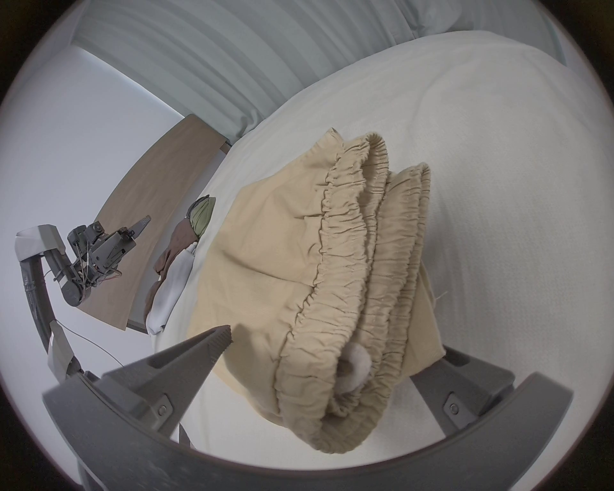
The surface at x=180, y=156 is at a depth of 87.8 cm.
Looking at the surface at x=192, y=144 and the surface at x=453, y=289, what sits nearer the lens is the surface at x=453, y=289.
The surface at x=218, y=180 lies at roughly 69.2 cm from the camera.
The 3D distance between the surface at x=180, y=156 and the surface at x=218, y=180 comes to 57.5 cm.
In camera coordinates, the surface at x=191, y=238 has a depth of 43.9 cm.
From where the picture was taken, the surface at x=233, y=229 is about 20.5 cm away.
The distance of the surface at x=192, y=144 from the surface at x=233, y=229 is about 126.4 cm.
